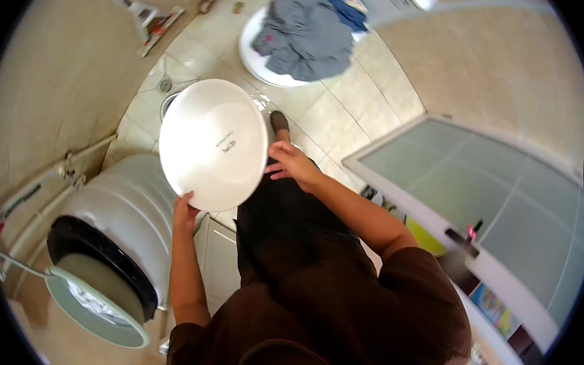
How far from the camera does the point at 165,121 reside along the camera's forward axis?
0.49m

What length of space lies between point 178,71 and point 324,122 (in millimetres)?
935

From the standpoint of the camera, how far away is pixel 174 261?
41.4 cm

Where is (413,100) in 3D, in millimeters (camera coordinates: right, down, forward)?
(942, -619, 1277)

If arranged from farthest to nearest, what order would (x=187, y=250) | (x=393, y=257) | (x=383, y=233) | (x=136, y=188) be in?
(x=136, y=188), (x=187, y=250), (x=383, y=233), (x=393, y=257)

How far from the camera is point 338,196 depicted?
384 mm

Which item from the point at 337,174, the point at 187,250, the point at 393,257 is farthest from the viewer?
the point at 337,174

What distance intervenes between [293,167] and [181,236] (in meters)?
0.33

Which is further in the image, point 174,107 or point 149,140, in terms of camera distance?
point 149,140

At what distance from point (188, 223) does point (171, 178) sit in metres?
0.15

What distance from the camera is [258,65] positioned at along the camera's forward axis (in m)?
0.64

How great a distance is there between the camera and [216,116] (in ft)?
1.95

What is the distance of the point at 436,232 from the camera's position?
61.6cm

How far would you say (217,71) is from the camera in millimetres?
935

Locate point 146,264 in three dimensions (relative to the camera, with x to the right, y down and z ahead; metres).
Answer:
(-0.469, 0.274, 0.494)

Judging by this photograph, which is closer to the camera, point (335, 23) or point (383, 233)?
point (383, 233)

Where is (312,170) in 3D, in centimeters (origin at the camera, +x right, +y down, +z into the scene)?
(4.0, -2.5, 40.2)

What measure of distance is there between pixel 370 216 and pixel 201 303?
410mm

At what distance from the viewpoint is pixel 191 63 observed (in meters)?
0.87

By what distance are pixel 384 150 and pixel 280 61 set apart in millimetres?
829

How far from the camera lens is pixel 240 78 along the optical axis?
0.98 m

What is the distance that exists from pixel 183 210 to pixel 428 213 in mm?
842

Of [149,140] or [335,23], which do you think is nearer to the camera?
[335,23]
